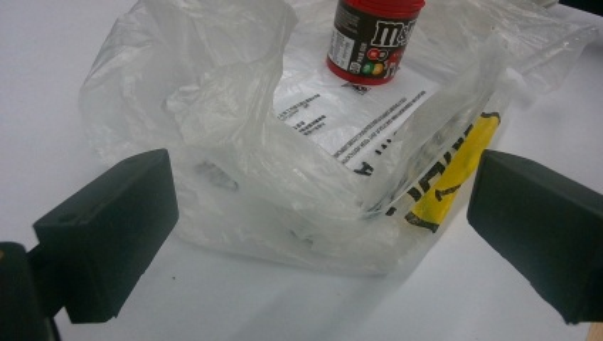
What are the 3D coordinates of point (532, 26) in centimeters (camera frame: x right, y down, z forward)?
(18.2, -11.4, 24.1)

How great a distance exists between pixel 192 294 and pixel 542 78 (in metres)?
0.307

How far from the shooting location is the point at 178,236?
153mm

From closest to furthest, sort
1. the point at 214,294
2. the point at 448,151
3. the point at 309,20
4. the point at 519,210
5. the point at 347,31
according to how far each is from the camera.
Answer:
the point at 519,210 < the point at 214,294 < the point at 448,151 < the point at 347,31 < the point at 309,20

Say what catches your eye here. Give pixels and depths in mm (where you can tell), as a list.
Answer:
- clear plastic bag (235, 128)
- yellow band (455, 174)
- red candy can (373, 36): 235 mm

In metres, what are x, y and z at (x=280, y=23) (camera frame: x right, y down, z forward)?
(-0.010, -0.070, 0.145)

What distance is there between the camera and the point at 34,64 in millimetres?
234

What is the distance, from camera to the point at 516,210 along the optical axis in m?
0.072

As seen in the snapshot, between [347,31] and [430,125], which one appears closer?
[430,125]

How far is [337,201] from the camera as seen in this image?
0.131 metres

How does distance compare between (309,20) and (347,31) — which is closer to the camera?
(347,31)

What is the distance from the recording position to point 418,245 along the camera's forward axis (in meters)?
0.163

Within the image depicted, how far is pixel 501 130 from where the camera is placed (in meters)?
0.252

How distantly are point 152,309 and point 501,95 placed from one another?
0.271m

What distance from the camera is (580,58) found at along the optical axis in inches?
14.64

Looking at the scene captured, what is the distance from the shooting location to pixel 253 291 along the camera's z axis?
0.140m

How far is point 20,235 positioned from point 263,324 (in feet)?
0.399

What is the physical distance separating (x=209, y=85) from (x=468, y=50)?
0.250 metres
